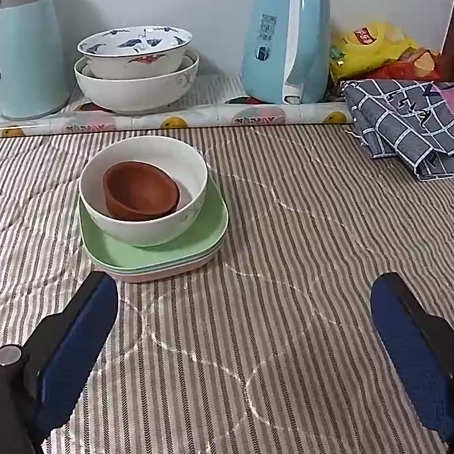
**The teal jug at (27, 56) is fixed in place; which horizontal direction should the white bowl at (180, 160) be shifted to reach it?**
left

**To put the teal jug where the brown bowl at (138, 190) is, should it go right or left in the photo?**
right

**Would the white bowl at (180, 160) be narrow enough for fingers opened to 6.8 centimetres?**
no

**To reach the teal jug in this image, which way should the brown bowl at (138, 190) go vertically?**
up

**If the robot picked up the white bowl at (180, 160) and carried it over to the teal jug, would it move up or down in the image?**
up

